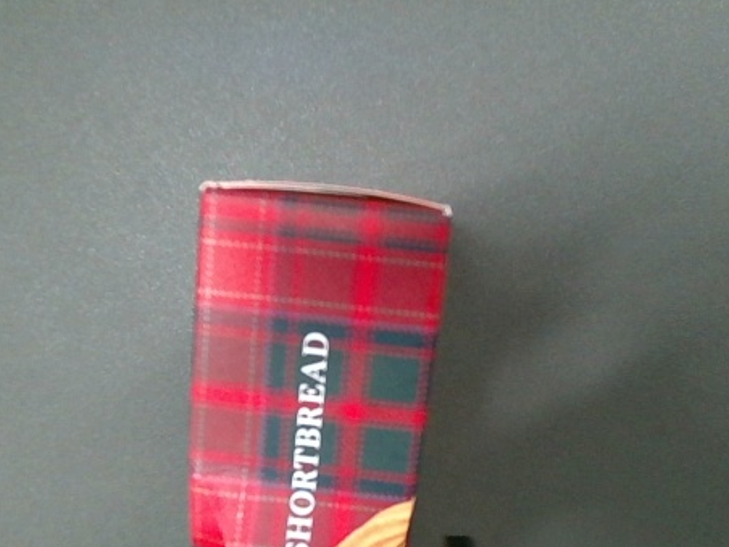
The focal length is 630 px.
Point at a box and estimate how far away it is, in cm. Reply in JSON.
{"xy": [318, 305], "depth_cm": 10.5}
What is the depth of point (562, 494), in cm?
21.0
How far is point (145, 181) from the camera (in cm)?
19.6
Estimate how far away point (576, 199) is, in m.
0.192
